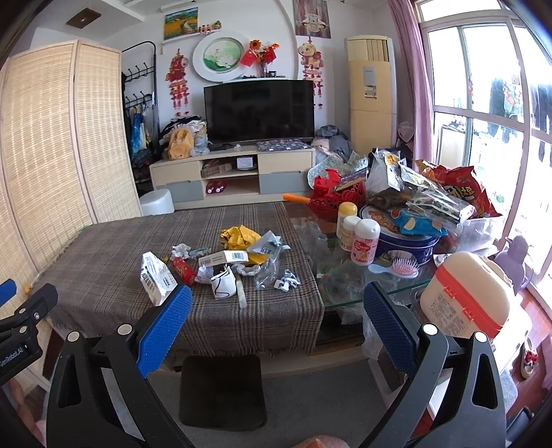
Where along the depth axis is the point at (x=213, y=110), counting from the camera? Approximately 180.3 centimeters.
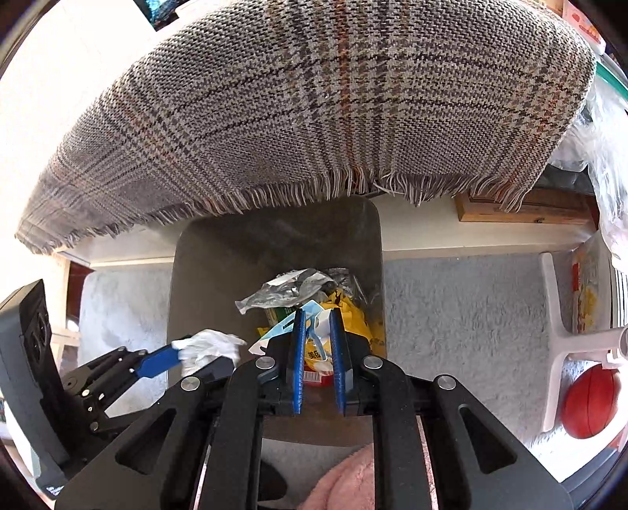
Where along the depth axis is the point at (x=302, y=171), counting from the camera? Approximately 15.6 centimeters.
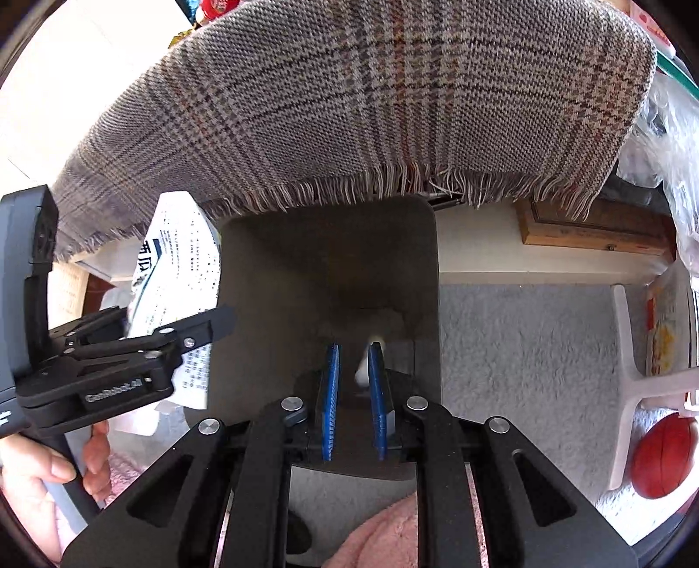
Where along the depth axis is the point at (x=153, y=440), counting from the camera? Approximately 41.8 centimeters.
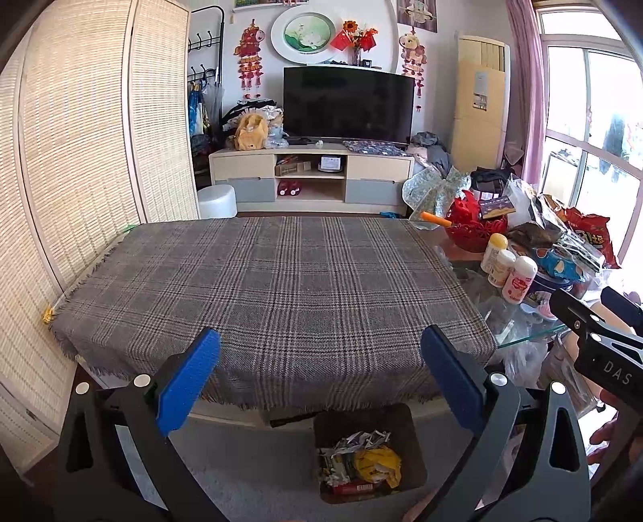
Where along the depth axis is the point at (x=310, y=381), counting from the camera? Approximately 33.5 centimeters.
